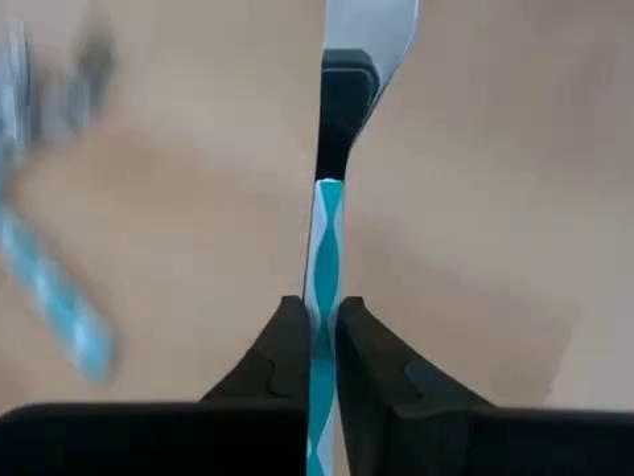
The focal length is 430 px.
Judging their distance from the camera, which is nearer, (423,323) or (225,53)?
(423,323)

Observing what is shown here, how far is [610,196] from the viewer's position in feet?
0.641

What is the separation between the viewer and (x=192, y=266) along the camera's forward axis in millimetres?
211

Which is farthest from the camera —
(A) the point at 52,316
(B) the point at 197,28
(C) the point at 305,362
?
(B) the point at 197,28

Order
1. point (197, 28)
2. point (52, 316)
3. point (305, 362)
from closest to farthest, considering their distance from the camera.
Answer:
point (305, 362) < point (52, 316) < point (197, 28)

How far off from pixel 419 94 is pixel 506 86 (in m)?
0.040

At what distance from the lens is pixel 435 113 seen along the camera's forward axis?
0.213m

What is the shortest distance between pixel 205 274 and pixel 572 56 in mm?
204

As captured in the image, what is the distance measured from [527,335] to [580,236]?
0.049m

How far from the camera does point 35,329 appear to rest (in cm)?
21.3

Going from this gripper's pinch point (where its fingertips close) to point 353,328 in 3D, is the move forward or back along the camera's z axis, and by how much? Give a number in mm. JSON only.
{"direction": "back", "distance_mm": 24}

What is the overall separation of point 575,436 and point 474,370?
0.527 feet

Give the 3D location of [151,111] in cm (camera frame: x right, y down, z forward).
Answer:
(-9.4, -7.1, 23.4)

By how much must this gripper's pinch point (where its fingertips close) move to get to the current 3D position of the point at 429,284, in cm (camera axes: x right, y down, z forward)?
(4.9, 0.2, 8.6)

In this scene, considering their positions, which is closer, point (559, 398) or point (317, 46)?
point (559, 398)

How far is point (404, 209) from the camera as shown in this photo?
204 millimetres

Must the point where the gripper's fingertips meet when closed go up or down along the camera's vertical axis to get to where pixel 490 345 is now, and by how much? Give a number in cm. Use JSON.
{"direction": "down", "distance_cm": 2.7}

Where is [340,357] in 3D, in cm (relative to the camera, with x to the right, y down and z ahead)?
(0.4, 2.4, 8.7)

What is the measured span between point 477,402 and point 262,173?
0.565 feet

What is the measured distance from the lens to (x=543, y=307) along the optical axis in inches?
7.43

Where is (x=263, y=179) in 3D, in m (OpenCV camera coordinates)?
(-0.028, -0.030, 0.216)

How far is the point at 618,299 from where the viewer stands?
0.186m

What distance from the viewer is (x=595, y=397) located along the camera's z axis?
18.0 cm

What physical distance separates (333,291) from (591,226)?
148mm

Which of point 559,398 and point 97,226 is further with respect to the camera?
point 97,226

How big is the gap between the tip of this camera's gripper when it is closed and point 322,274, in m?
0.014

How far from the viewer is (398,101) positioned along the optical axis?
0.216 meters
